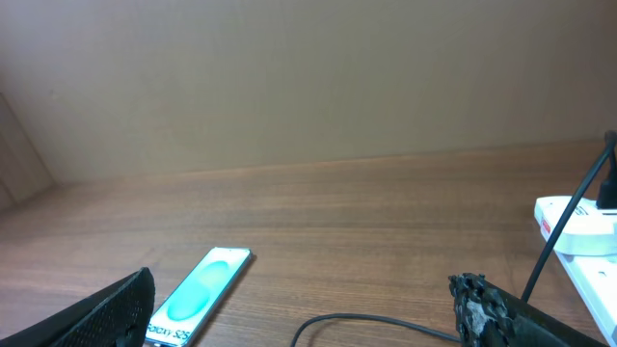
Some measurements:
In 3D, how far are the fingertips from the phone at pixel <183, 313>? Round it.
That's about 12 in.
